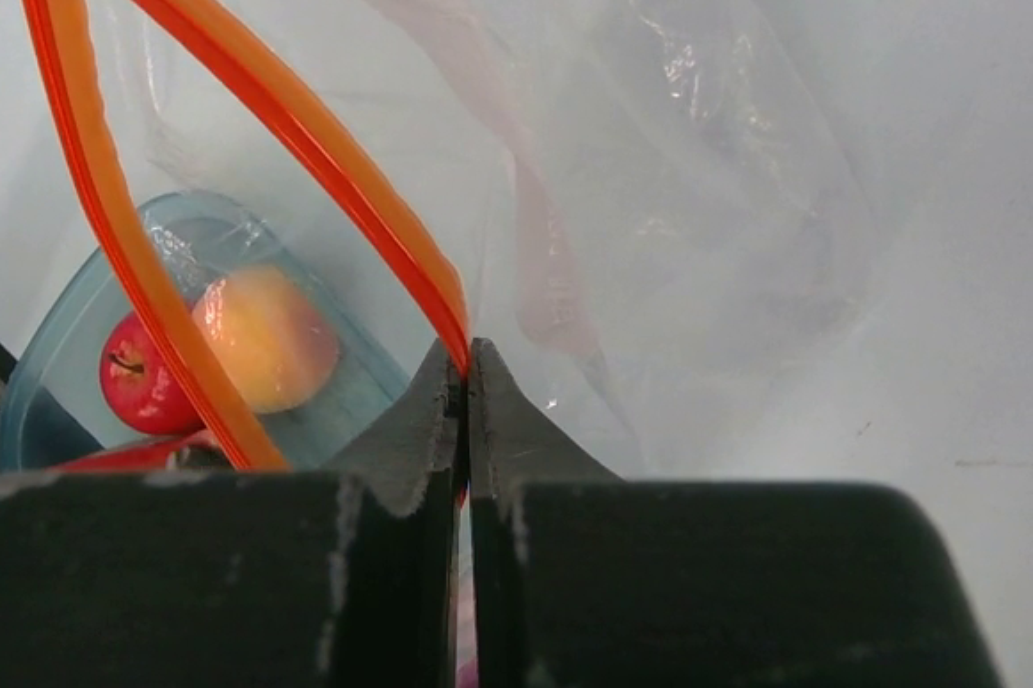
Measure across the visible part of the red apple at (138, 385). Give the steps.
Real size ~ 6.5 cm
Opposite edges: (110, 338), (168, 434)
Size in pixels = sqrt((168 - 110)**2 + (434 - 338)**2) = 112 px
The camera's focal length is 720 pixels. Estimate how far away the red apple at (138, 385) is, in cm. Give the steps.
Distance from the camera = focal length * real size / size in pixels = 720 * 6.5 / 112 = 41.8 cm
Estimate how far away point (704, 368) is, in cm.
35.1
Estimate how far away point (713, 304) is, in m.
0.349
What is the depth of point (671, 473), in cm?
35.6
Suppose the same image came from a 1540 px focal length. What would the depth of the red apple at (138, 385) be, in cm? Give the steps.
Distance from the camera = focal length * real size / size in pixels = 1540 * 6.5 / 112 = 89.4 cm
